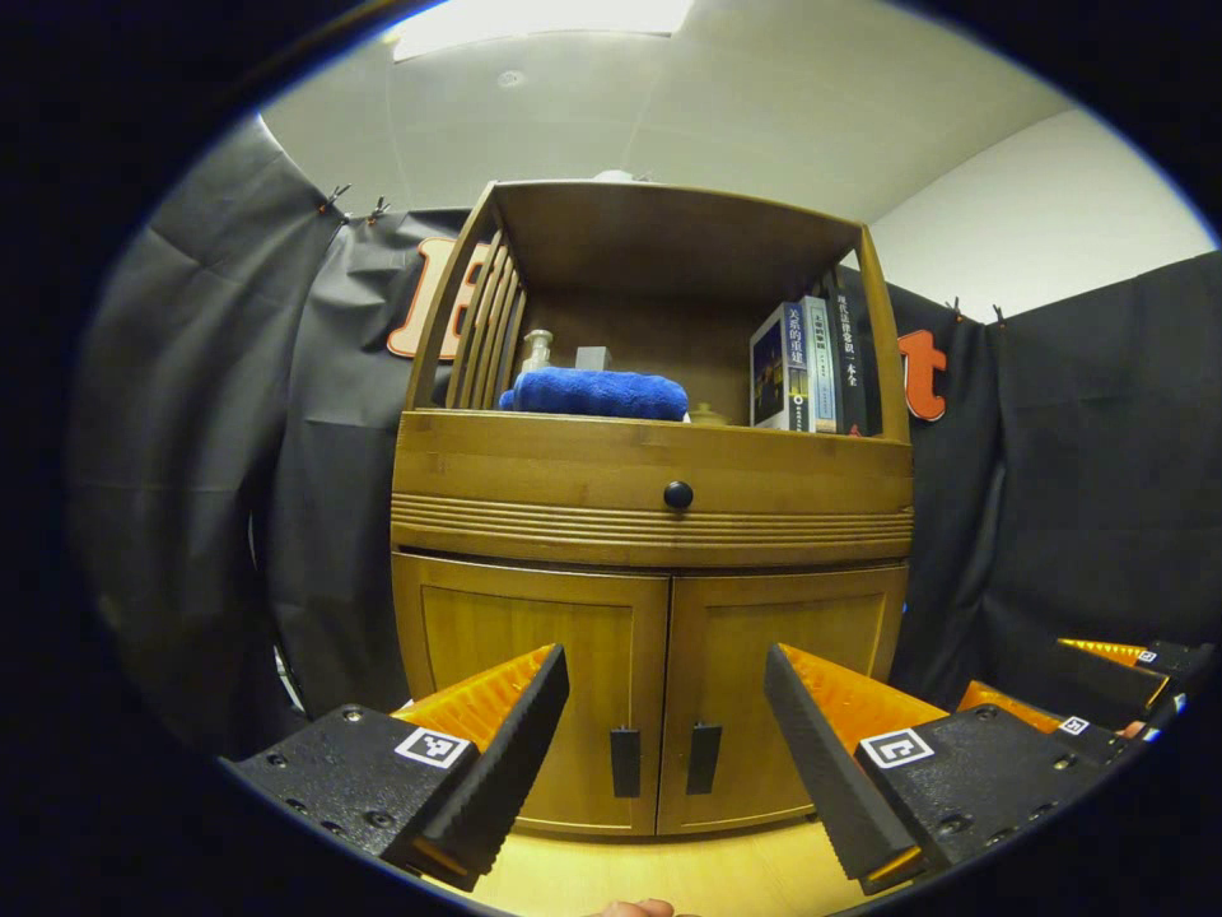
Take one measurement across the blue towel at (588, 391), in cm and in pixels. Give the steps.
Real size ≈ 17.2 cm
Edges: (513, 387), (687, 398)
Size in pixels = √((687 − 513)² + (398 − 387)²) = 174 px
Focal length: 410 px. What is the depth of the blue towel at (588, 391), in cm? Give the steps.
Distance = focal length × real size / size in pixels = 410 × 17.2 / 174 = 40.5 cm
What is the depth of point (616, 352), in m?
0.711
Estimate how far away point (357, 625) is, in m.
0.497
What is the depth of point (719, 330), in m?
0.716
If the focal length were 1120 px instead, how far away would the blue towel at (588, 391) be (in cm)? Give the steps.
Distance = focal length × real size / size in pixels = 1120 × 17.2 / 174 = 110.7 cm
